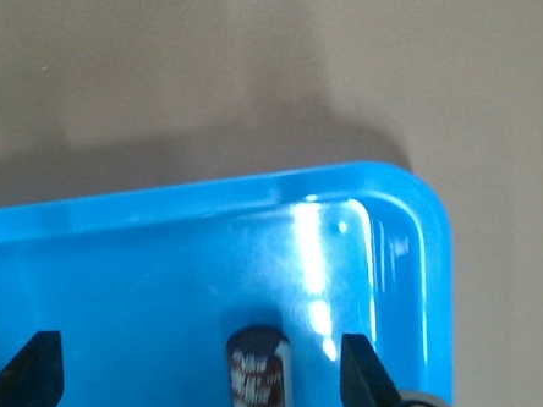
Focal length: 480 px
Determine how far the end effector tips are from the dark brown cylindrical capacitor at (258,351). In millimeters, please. 54 millimeters, roughly.
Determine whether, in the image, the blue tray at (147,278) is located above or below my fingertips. In the image, the blue tray at (147,278) is above the fingertips.
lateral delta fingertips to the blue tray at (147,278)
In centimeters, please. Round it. 3 centimeters left to line up with the blue tray at (147,278).
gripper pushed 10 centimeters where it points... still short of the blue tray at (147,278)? No.
